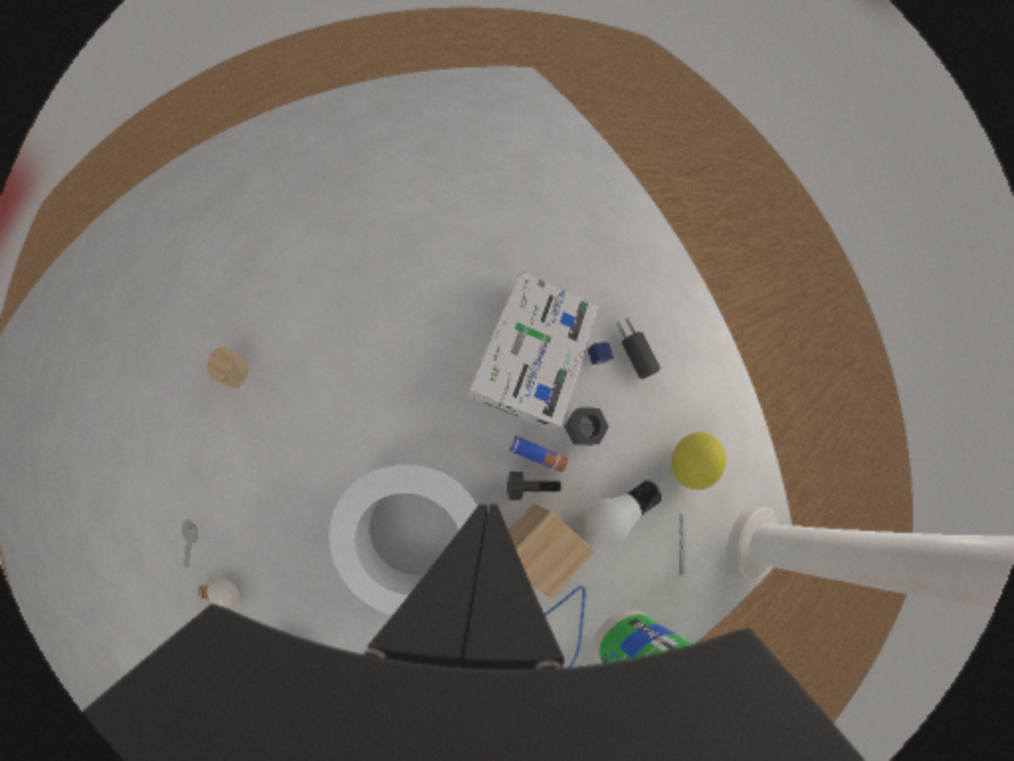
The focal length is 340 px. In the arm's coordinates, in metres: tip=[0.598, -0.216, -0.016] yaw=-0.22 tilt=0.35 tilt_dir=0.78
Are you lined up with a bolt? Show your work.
Bolt: at (521, 484)
Where the gripper would land: (474, 501)
Error right in the picture ~ 0.040 m
Error up in the picture ~ 0.010 m
Picture right, in the arm's axes = (cos(yaw), sin(yaw)) = (cos(-0.22), sin(-0.22)) = (0.976, -0.218)
Picture up, in the arm's axes = (-sin(yaw), cos(yaw)) = (0.218, 0.976)
Move = error right * picture right + error up * picture up = 0.040 * (0.976, -0.218) + 0.010 * (0.218, 0.976) = (0.041, 0.001) m
Goal = tip + move = (0.598, -0.216) + (0.041, 0.001) = (0.639, -0.215) m
Distance to move = sqrt(0.041**2 + 0.001**2) = 0.041 m
Lined up (within 0.02 m)? 0.041 >= 0.02, so no
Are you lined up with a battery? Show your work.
Battery: at (537, 454)
Where the gripper would land: (474, 501)
Error right in the picture ~ 0.055 m
Error up in the picture ~ 0.034 m
Picture right, in the arm's axes = (cos(yaw), sin(yaw)) = (cos(-0.22), sin(-0.22)) = (0.976, -0.218)
Picture up, in the arm's axes = (-sin(yaw), cos(yaw)) = (0.218, 0.976)
Move = error right * picture right + error up * picture up = 0.055 * (0.976, -0.218) + 0.034 * (0.218, 0.976) = (0.061, 0.021) m
Goal = tip + move = (0.598, -0.216) + (0.061, 0.021) = (0.659, -0.195) m
Distance to move = sqrt(0.061**2 + 0.021**2) = 0.065 m
Lined up (within 0.02 m)? 0.065 >= 0.02, so no
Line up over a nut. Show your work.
Nut: at (593, 419)
Where the gripper would land: (474, 501)
Error right in the picture ~ 0.111 m
Error up in the picture ~ 0.065 m
Picture right, in the arm's axes = (cos(yaw), sin(yaw)) = (cos(-0.22), sin(-0.22)) = (0.976, -0.218)
Picture up, in the arm's axes = (-sin(yaw), cos(yaw)) = (0.218, 0.976)
Move = error right * picture right + error up * picture up = 0.111 * (0.976, -0.218) + 0.065 * (0.218, 0.976) = (0.123, 0.039) m
Goal = tip + move = (0.598, -0.216) + (0.123, 0.039) = (0.721, -0.177) m
Distance to move = sqrt(0.123**2 + 0.039**2) = 0.129 m
Lined up before moving (within 0.02 m)? 0.129 >= 0.02, so no
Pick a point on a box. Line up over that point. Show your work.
Box: at (535, 353)
Where the gripper would land: (474, 501)
Error right in the picture ~ 0.052 m
Error up in the picture ~ 0.116 m
Picture right, in the arm's axes = (cos(yaw), sin(yaw)) = (cos(-0.22), sin(-0.22)) = (0.976, -0.218)
Picture up, in the arm's axes = (-sin(yaw), cos(yaw)) = (0.218, 0.976)
Move = error right * picture right + error up * picture up = 0.052 * (0.976, -0.218) + 0.116 * (0.218, 0.976) = (0.076, 0.102) m
Goal = tip + move = (0.598, -0.216) + (0.076, 0.102) = (0.674, -0.114) m
Distance to move = sqrt(0.076**2 + 0.102**2) = 0.127 m
Lined up before moving (within 0.02 m)? 0.127 >= 0.02, so no
